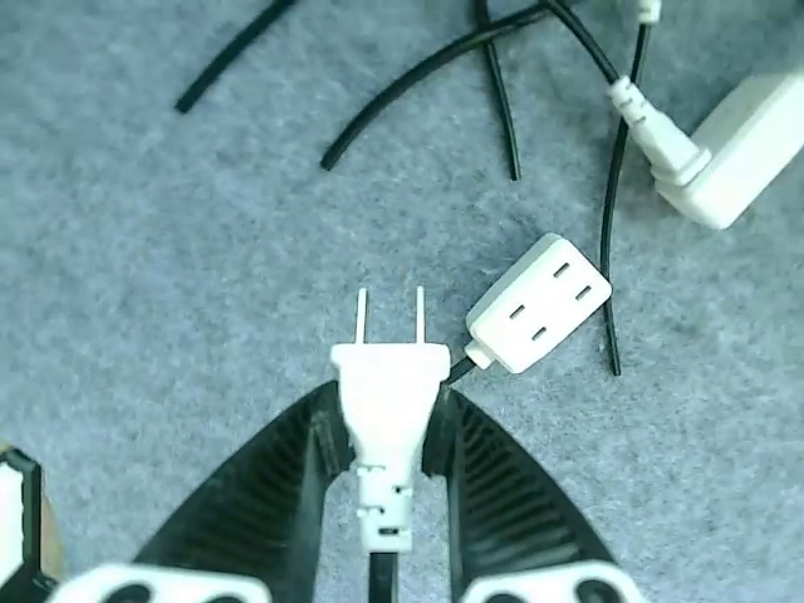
Question: Can you estimate how wide the white outlet socket actually is?
Answer: 0.031 metres

Question: What's the camera's distance to the white outlet socket?
Answer: 0.197 metres

Question: Please, the length of the white outlet socket?
Answer: 0.055 metres

Question: Which of these is closer to the viewer: the white plug or the white block?
Answer: The white plug

Question: For the log: distance between the white block seen at (749, 137) and the white plug seen at (387, 403)?
Answer: 0.140 metres

